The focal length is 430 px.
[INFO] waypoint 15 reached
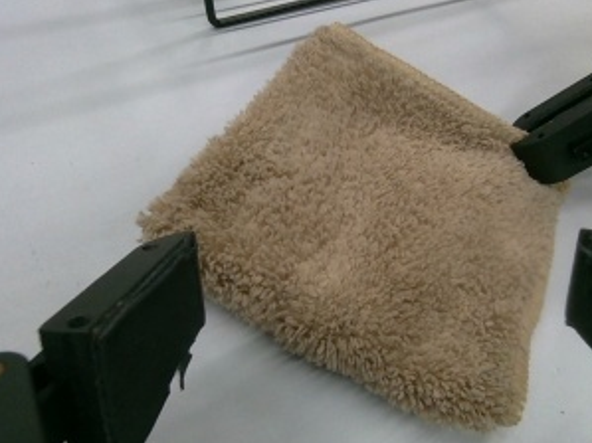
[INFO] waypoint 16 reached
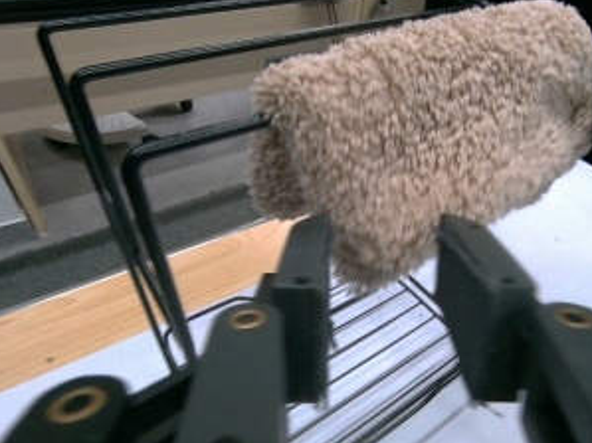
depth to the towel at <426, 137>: 5.2 inches.
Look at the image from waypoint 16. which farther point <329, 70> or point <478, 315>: Point <329, 70>.
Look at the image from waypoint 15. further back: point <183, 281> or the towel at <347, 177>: The towel at <347, 177>.
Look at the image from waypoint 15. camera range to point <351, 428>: 4.9 inches.
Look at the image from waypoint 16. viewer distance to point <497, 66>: 5.3 inches.
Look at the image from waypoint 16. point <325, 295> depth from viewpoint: 3.1 inches.
